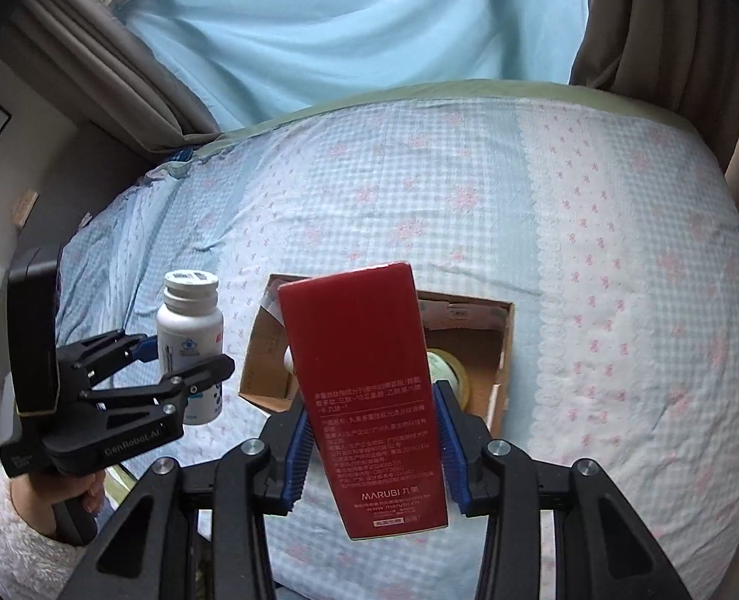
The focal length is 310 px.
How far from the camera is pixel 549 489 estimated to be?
5.8 cm

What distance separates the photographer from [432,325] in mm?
383

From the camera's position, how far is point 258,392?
15.13 inches

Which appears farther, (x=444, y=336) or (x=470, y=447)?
(x=444, y=336)

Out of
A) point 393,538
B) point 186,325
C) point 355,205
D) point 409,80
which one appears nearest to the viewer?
point 186,325

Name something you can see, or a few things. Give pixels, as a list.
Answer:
- pale blue fabric curtain (353, 41)

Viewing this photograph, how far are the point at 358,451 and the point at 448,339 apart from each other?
1.022ft

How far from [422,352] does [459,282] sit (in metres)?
0.34

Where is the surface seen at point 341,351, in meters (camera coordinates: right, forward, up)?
(-0.008, 0.086, -0.015)

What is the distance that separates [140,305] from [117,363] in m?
0.69

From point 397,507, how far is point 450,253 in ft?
1.23

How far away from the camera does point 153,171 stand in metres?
0.80

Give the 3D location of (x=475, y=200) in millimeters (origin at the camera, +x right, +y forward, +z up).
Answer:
(162, 437, 154)

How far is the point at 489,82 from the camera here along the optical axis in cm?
51.4

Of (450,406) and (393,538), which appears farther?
(393,538)

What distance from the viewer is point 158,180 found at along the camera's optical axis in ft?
2.56

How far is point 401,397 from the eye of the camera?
8.8 centimetres

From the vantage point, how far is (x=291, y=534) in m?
0.35
